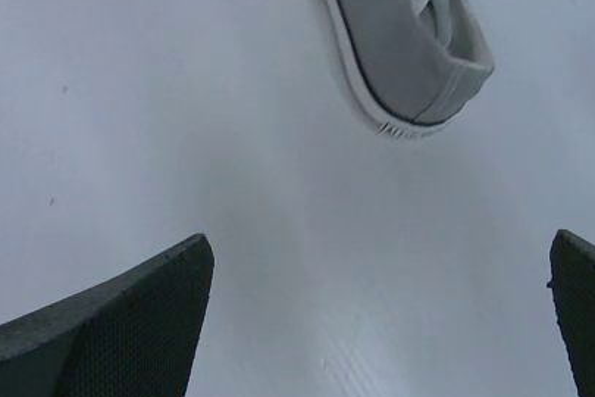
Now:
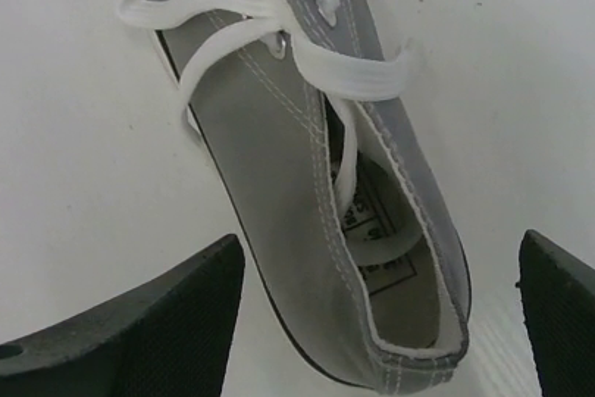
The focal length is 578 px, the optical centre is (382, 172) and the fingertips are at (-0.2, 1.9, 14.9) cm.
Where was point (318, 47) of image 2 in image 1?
out of view
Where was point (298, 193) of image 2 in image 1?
[390, 4]
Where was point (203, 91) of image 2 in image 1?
out of view
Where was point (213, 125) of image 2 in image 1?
out of view
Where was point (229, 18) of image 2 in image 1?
out of view
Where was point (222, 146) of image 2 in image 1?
out of view
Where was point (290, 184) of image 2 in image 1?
out of view
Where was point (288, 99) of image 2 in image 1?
out of view
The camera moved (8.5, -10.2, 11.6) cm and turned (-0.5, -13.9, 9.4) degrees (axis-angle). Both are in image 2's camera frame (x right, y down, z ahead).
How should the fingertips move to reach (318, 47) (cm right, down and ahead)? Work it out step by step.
Match in image 1: out of view, so can't triangulate
Depth ≈ 13.7 cm
Right of the camera = (x − centre x) × depth / focal length = (318 − 382) × 13.7 / 578 = -1.5 cm
Down from the camera = (y − centre y) × depth / focal length = (47 − 172) × 13.7 / 578 = -3.0 cm
Offset = (right, down, depth) − fingertips = (-1.5, -3.0, 13.7) − (-0.2, 1.9, 14.9) = (-1.3, -4.9, -1.2) cm
Between the fingers? no
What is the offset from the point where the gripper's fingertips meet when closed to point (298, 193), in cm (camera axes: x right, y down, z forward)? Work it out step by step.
Match in image 1: (390, 4)
Lens distortion: small
Corrected for the turn = (390, 4) rotated by (0.5, 13.9, -9.4) degrees = (504, -17)
Shift in y = -17 − 193 = -210 px
Pixels from centre = -17 − 172 = -189 px
Depth = (focal length × move down − pixels from centre × move ahead) / shift = (578 × (-10.2) − (-189) × 11.6) / (-210) = (-5895.6 − (-2192.4)) / (-210) = -3703.2 / (-210) = 17.6 cm
Right of the camera = (x − centre x) × depth / focal length = (298 − 382) × 17.6 / 578 = -2.6 cm
Down from the camera = (y − centre y) × depth / focal length = (193 − 172) × 17.6 / 578 = 0.6 cm
Offset = (right, down, depth) − fingertips = (-2.6, 0.6, 17.6) − (-0.2, 1.9, 14.9) = (-2.4, -1.3, 2.7) cm
Between the fingers? no
